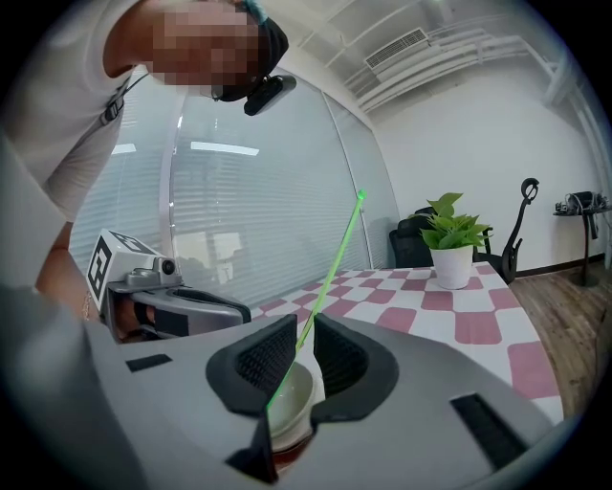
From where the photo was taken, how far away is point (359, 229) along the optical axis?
1.000 meters

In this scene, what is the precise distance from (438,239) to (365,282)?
270mm

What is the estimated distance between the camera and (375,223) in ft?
3.876

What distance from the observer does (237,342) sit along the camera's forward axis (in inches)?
2.44

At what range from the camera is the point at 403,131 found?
1.676 meters

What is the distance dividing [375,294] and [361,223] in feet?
2.510

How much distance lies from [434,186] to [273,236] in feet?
7.452

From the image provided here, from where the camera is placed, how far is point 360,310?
302 mm

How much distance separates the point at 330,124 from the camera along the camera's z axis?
102.2 cm

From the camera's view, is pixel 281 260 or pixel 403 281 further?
pixel 281 260

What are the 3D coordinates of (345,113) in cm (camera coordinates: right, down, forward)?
(46.0, -147.1, 129.8)

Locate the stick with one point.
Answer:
(332, 274)

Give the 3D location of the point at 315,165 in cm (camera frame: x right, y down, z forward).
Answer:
(5.9, -46.7, 81.3)

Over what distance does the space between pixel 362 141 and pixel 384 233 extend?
1.085 meters

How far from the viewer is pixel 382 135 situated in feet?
6.166

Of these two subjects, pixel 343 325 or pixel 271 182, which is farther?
pixel 271 182

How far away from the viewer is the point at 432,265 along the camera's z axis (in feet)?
3.357

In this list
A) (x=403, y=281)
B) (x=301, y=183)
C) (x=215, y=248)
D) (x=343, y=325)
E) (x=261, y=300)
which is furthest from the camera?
(x=301, y=183)
